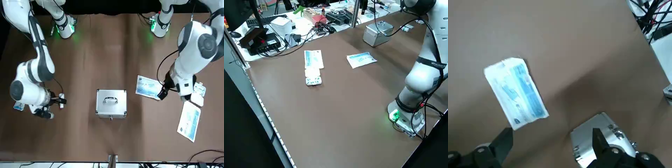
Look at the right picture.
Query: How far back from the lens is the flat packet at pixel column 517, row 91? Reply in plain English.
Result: The depth of the flat packet at pixel column 517, row 91 is 47.6 centimeters.
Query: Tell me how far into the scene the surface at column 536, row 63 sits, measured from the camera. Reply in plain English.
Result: In this image, the depth of the surface at column 536, row 63 is roughly 47.4 centimeters.
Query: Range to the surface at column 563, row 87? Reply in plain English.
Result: The z-distance from the camera to the surface at column 563, row 87 is 49.7 centimeters.
